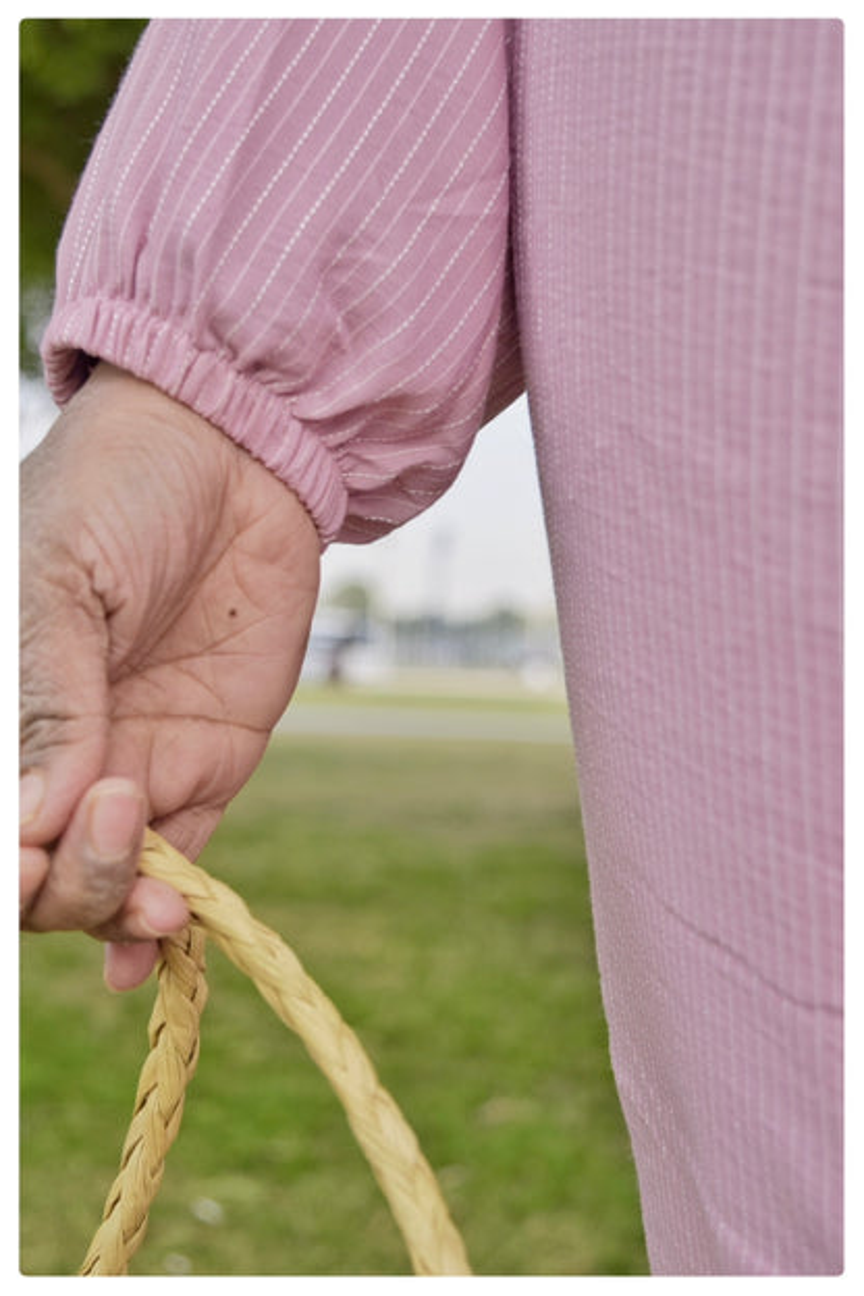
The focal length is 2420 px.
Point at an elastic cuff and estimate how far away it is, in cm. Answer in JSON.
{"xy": [198, 393], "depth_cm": 67.1}
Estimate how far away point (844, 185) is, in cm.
57.5
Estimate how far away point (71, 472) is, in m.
0.656
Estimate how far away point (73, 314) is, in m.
0.690
